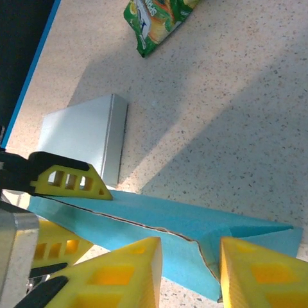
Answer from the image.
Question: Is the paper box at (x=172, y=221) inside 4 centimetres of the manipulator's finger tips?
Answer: Yep

